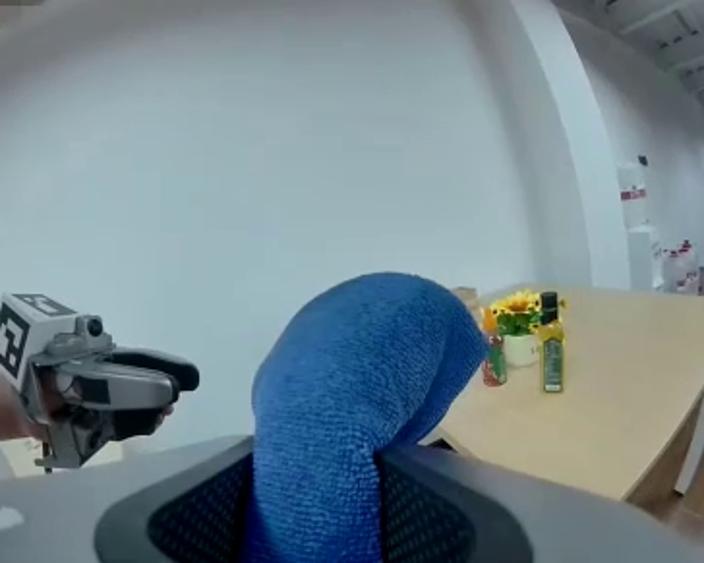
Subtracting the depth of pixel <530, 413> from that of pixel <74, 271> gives 303 mm.
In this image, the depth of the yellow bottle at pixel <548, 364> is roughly 539 mm.
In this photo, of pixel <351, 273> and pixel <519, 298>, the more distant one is pixel <351, 273>.
